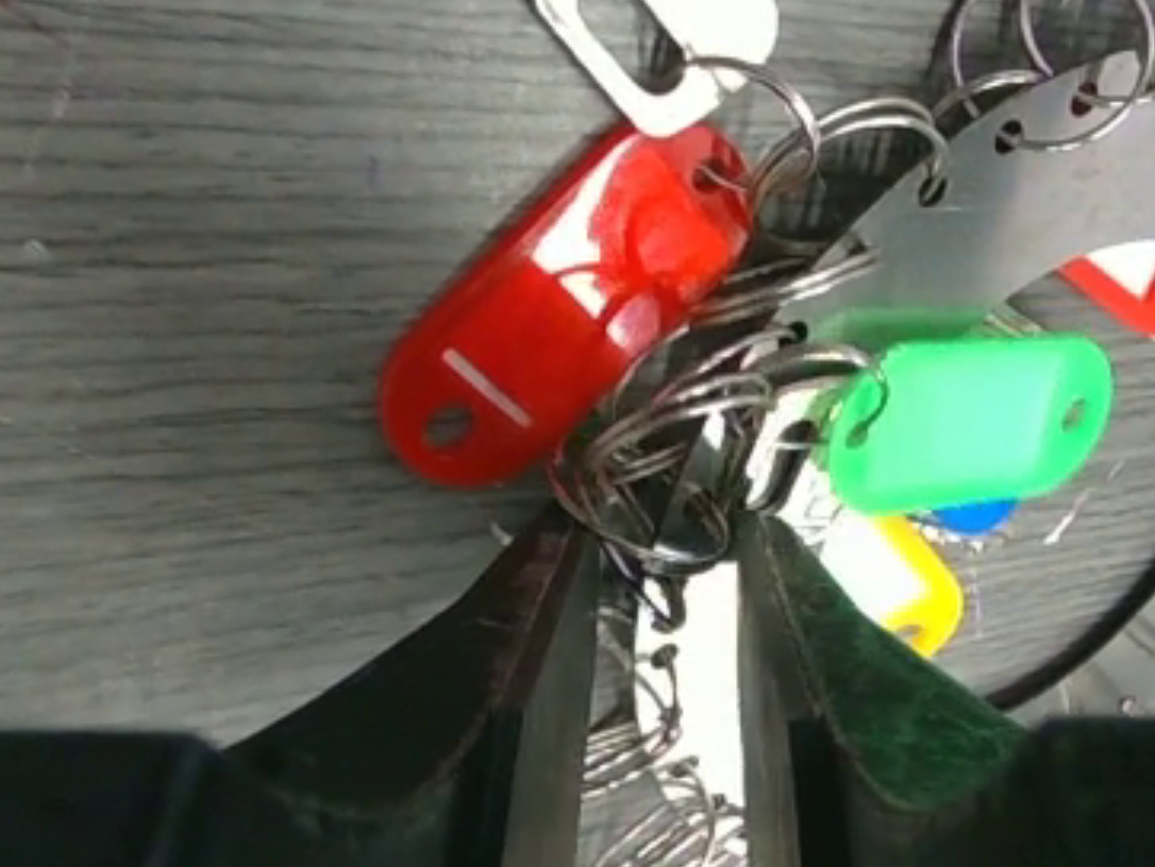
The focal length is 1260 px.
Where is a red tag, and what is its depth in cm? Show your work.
Location: (630, 240)
Endpoints: (403, 461), (727, 144)
Span in the image = sqrt((727 - 403)^2 + (461 - 144)^2) = 453 px
Physical span ≈ 4.8 cm
Distance = focal length * physical span / span in the image = 1260 * 4.8 / 453 = 13.4 cm
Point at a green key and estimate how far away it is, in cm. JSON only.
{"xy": [977, 415], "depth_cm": 15.4}
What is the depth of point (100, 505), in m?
0.123
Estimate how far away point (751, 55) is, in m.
0.132
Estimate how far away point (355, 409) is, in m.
0.132
